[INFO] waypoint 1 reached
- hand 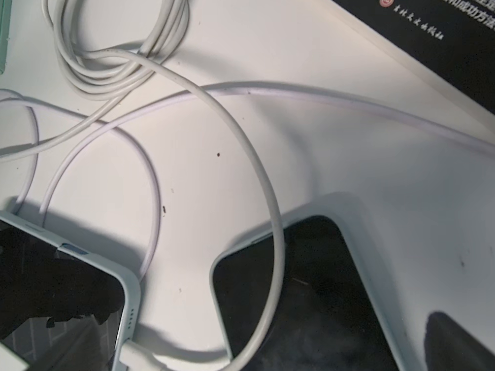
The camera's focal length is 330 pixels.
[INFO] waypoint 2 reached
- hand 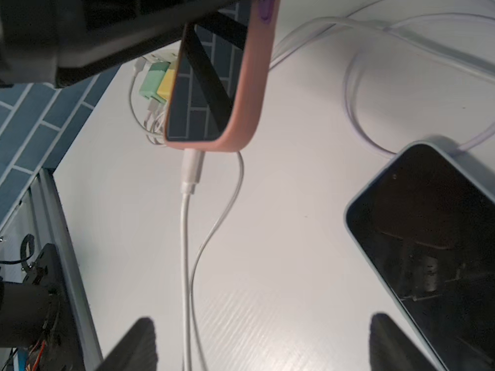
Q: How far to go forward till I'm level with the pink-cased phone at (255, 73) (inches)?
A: 2.3 inches
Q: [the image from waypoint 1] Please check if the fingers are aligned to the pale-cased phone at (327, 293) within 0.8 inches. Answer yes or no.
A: no
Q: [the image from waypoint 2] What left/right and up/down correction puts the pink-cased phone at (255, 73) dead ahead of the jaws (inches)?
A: 0.0 inches to the left and 2.1 inches up
